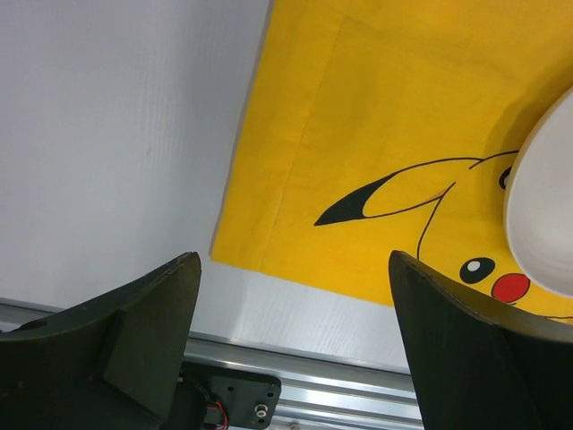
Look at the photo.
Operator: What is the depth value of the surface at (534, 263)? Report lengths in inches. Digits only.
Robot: 11.1
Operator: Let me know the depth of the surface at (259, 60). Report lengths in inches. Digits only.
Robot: 9.0
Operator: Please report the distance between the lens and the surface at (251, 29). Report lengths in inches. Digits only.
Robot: 8.7
